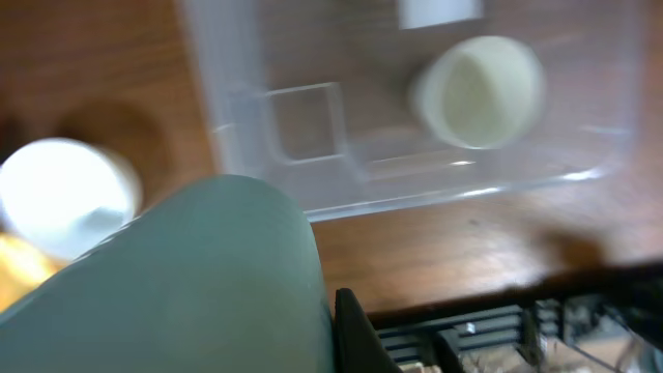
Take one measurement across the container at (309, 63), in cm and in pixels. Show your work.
Physical size ≈ 46.0 cm
Edges: (207, 110), (636, 110)
Size in the image = 636 − 207 = 429 px
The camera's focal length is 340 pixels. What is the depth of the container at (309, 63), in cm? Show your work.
Depth = focal length × physical size ÷ size in the image = 340 × 46.0 ÷ 429 = 36.5 cm
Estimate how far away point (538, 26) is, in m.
0.34
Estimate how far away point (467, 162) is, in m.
0.37
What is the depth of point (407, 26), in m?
0.33
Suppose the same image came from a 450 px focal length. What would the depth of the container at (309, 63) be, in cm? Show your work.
Depth = focal length × physical size ÷ size in the image = 450 × 46.0 ÷ 429 = 48.3 cm
